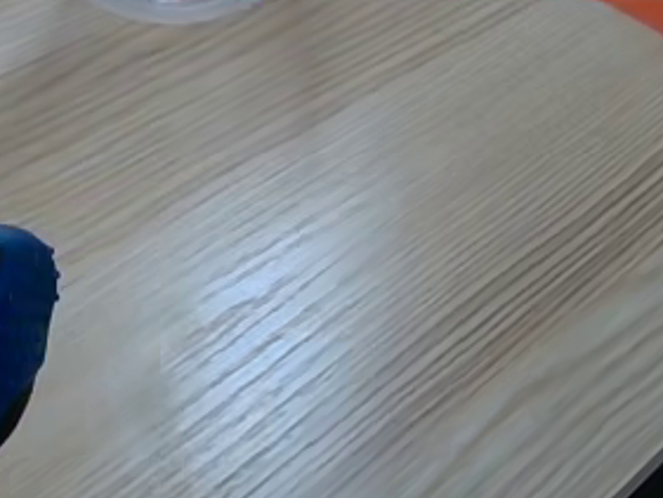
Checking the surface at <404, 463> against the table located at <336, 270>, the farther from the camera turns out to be the table located at <336, 270>.
